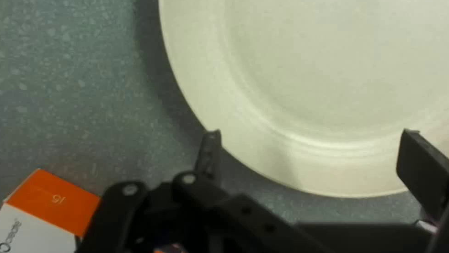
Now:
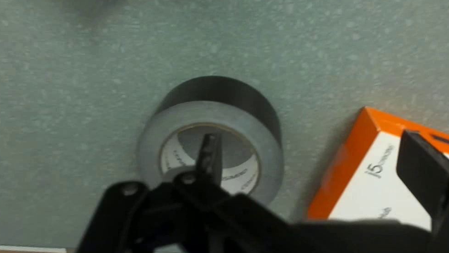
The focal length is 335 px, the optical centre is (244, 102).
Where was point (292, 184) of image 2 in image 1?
out of view
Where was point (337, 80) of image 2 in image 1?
[4, 132]
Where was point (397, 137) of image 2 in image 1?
[23, 212]
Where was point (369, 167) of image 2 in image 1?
out of view
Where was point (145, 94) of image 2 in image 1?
out of view
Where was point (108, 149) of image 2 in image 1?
out of view
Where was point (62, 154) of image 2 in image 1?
out of view
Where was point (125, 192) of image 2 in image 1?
on the gripper
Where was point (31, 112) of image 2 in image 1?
out of view
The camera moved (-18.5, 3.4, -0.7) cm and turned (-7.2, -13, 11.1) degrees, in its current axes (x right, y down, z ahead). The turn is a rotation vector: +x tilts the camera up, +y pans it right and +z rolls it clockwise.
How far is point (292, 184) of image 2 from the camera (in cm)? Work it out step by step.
In image 1: out of view, so can't triangulate
Estimated depth ≈ 32.8 cm
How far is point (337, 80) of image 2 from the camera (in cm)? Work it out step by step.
In image 1: (4, 132)
Lens distortion: small
Without the rotation = (4, 132) rotated by (7.2, 13, -11.1) degrees = (111, 122)
Parallax in x = 111 - 337 = -226 px
Pixels from centre = 111 - 244 = -133 px
Depth = (focal length * move right - pixels from centre * move ahead) / parallax = (335 * (-18.5) - (-133) * (-0.7)) / (-226) = (-6197.5 - 93.1) / (-226) = -6290.6 / (-226) = 27.8 cm
